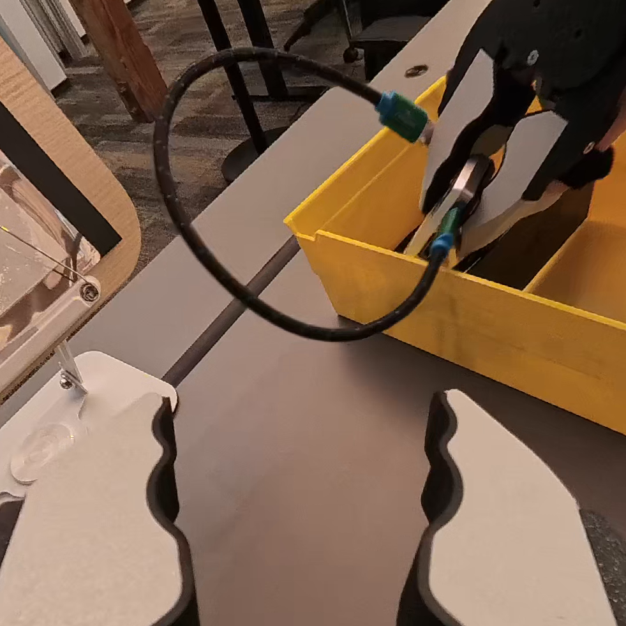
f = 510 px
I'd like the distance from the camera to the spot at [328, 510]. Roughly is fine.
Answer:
Around 33 centimetres.
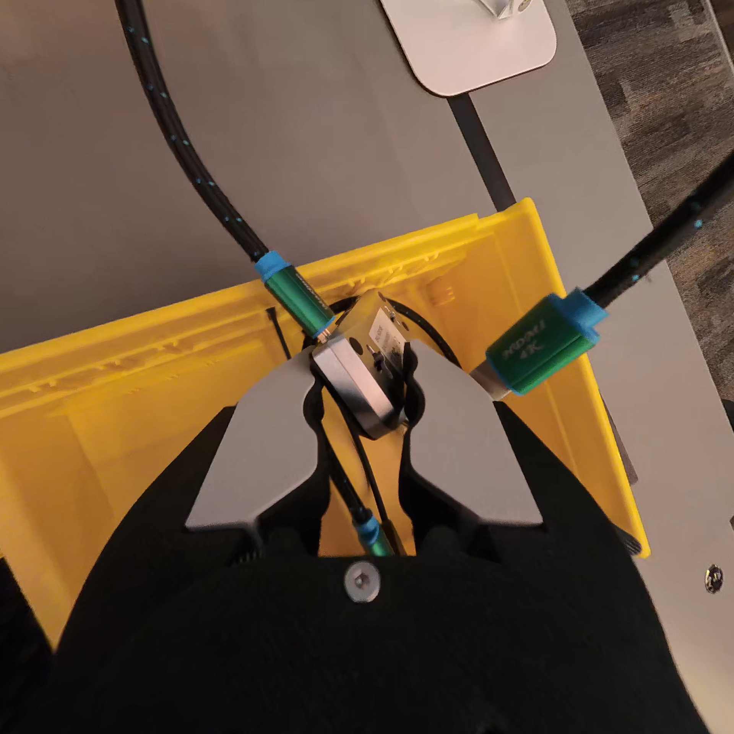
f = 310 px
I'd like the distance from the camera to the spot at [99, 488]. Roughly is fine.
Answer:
Around 19 centimetres.
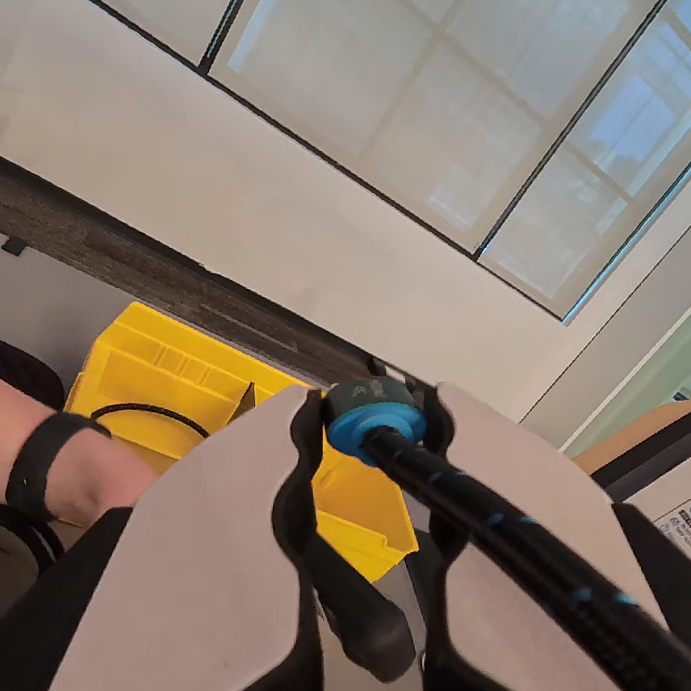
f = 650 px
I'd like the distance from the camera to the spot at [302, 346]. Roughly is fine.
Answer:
Around 319 centimetres.
